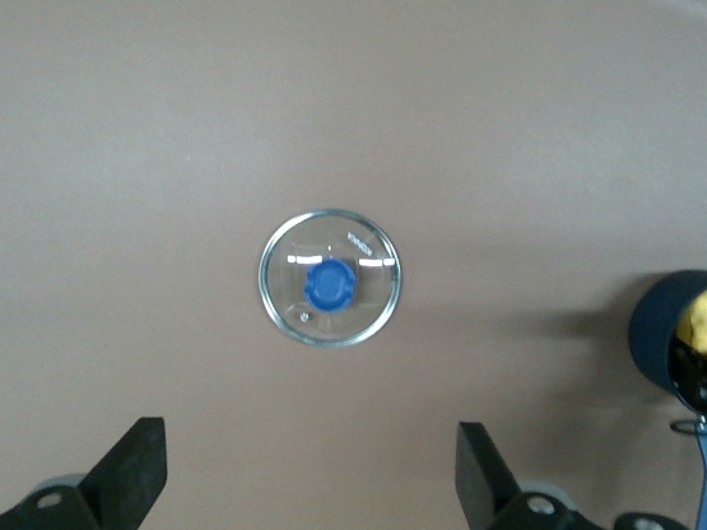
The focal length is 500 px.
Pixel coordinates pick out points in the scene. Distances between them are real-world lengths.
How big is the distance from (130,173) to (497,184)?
0.44 m

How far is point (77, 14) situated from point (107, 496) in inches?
24.62

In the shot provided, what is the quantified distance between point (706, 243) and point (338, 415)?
20.06 inches

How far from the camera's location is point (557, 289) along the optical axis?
62.1cm

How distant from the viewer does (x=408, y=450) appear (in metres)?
0.64

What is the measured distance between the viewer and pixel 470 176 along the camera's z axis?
60.0cm

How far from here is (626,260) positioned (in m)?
0.62

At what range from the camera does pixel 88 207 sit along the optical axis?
1.935 feet

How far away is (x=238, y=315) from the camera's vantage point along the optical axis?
2.007 feet

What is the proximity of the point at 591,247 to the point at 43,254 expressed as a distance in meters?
0.68

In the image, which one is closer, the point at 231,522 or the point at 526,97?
the point at 526,97

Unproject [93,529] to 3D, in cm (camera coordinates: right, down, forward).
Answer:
(-4.8, 4.9, 8.9)

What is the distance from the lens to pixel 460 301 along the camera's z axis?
24.36 inches

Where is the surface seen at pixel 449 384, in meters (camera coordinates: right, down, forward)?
(0.121, 0.152, 0.631)

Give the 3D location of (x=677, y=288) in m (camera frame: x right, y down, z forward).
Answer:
(0.381, 0.028, 0.585)

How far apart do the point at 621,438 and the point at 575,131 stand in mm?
399

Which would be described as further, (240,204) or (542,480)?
(542,480)

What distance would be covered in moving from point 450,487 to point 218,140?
0.53 metres

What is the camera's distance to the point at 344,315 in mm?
615

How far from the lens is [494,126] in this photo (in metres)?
0.59

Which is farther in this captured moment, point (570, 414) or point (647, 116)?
point (570, 414)
